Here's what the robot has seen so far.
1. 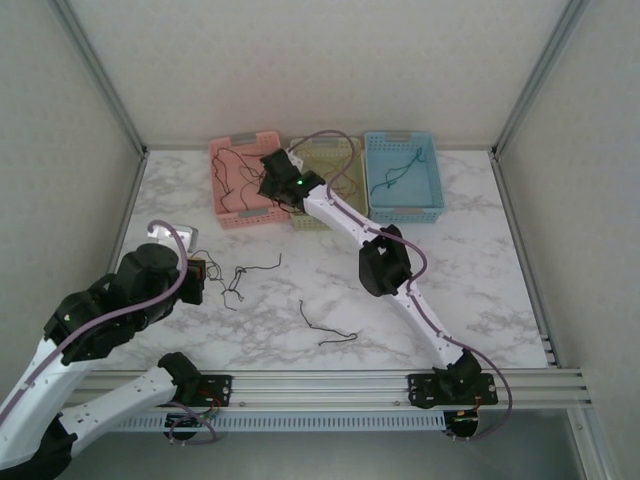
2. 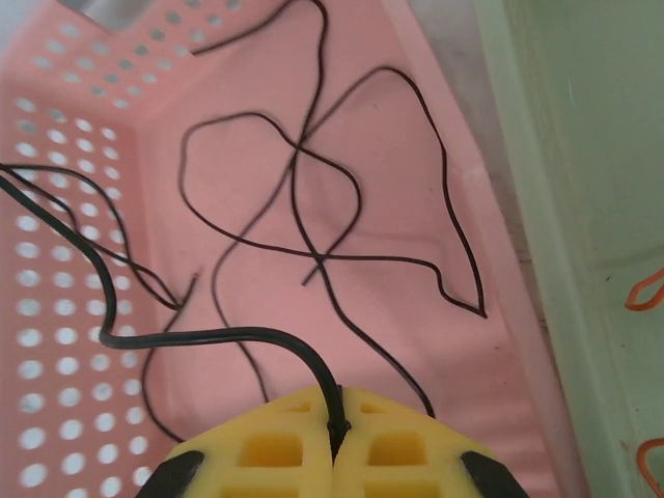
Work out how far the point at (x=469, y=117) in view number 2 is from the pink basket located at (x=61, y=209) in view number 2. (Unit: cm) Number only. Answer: 21.4
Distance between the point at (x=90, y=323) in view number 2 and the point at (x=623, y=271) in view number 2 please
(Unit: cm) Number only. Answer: 23.7
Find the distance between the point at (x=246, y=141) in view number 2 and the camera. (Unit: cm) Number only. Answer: 22.6
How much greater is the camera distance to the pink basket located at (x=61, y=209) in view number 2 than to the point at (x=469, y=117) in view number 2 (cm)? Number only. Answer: 5.8
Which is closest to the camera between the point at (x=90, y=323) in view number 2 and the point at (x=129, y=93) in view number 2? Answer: point at (x=90, y=323) in view number 2
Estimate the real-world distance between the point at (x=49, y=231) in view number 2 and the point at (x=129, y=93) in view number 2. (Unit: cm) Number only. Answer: 9.8
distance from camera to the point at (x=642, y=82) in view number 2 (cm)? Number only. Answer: 13.4
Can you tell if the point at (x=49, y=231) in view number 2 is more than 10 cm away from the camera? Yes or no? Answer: yes
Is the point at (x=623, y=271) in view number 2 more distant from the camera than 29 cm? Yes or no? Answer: no
